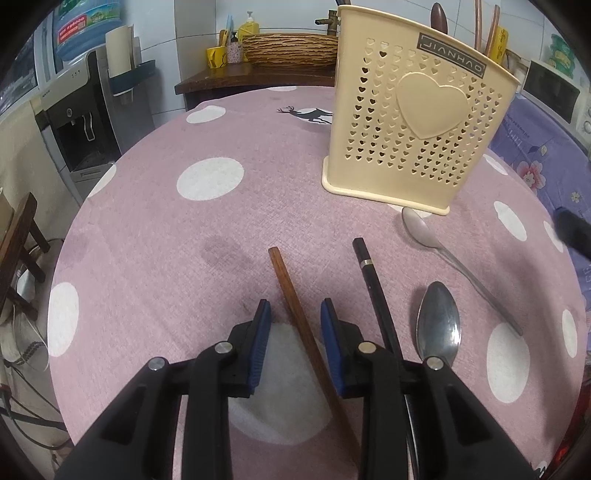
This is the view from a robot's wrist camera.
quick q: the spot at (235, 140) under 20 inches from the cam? yes
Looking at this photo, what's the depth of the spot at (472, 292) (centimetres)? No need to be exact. 14
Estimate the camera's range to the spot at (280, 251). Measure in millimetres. 157
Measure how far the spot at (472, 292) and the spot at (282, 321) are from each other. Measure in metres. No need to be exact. 0.15
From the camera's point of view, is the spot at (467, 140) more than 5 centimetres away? yes
